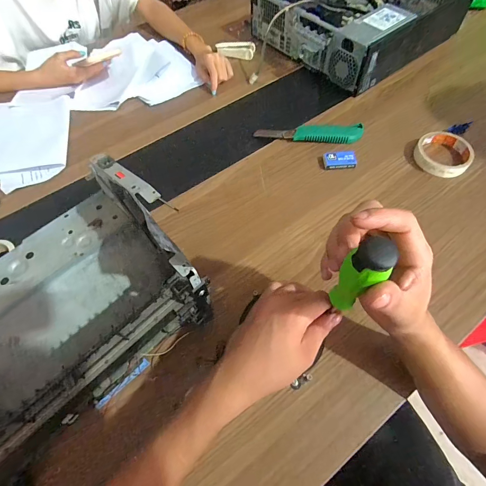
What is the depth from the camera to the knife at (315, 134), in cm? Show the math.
Edge pixels: (253, 136), (363, 133)
Physical size across the view ≈ 20.5 cm
Size in the image = sqrt((363 - 253)^2 + (136 - 133)^2) = 110 px
Focal length ≈ 310 px
Distance = focal length * physical size / size in the image = 310 * 20.5 / 110 = 57.8 cm
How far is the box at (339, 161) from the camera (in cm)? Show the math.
Edge pixels: (322, 161), (356, 158)
Physical size across the view ≈ 6.1 cm
Size in the image = sqrt((356 - 322)^2 + (161 - 158)^2) = 34 px
Distance = focal length * physical size / size in the image = 310 * 6.1 / 34 = 55.6 cm
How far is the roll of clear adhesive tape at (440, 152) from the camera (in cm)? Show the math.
Edge pixels: (412, 154), (474, 154)
Physical size across the view ≈ 10.7 cm
Size in the image = 474 - 412 = 62 px
Distance = focal length * physical size / size in the image = 310 * 10.7 / 62 = 53.5 cm
